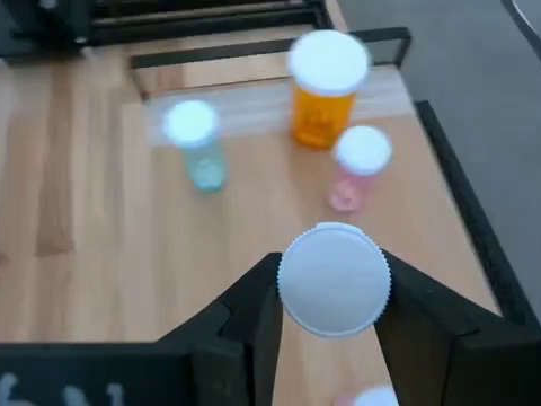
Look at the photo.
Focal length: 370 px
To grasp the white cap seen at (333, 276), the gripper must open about 2.6 centimeters.
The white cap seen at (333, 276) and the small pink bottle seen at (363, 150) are 10.9 centimeters apart.
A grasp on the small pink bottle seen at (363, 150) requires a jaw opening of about 2.4 centimeters.
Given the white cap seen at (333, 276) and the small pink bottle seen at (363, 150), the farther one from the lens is the small pink bottle.
